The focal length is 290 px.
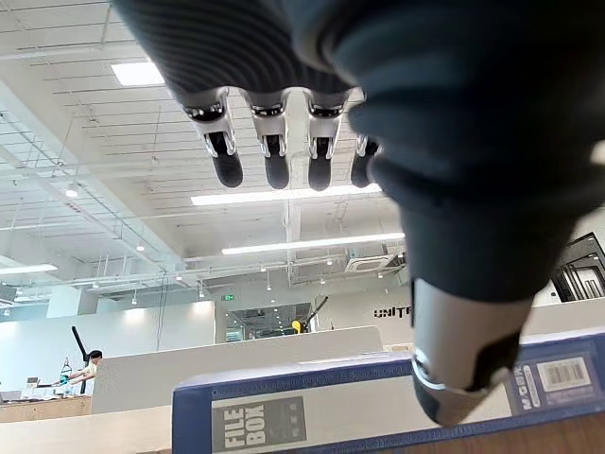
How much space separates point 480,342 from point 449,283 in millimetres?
18

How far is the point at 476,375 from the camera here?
0.221 ft

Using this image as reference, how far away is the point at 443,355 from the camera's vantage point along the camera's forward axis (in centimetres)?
6.6

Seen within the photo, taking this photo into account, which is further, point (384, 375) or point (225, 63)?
point (384, 375)

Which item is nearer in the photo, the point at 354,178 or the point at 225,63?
the point at 225,63

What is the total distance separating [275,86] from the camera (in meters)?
0.081

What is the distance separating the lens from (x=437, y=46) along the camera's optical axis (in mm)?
40

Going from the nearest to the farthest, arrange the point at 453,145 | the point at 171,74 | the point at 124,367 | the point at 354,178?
the point at 453,145 < the point at 171,74 < the point at 354,178 < the point at 124,367

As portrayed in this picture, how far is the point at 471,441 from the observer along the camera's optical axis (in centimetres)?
13.3

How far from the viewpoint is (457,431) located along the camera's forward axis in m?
0.133

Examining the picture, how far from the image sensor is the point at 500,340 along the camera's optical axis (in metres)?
0.061

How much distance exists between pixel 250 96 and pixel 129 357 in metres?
1.300

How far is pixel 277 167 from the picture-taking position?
17.1cm

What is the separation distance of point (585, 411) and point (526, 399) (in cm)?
3.3

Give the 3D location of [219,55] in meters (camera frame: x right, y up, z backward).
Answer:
(-0.021, 0.041, -0.066)

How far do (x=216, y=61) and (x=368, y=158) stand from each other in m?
0.099

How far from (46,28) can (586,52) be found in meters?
3.224

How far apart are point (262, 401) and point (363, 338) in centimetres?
115.2

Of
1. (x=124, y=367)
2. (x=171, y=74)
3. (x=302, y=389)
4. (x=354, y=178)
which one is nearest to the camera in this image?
(x=171, y=74)

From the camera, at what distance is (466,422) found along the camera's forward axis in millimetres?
135

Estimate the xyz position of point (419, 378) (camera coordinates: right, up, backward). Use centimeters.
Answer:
(2.8, -3.8, -7.6)

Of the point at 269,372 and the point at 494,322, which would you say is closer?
the point at 494,322

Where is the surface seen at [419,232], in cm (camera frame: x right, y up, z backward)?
(2.0, 0.1, -5.4)
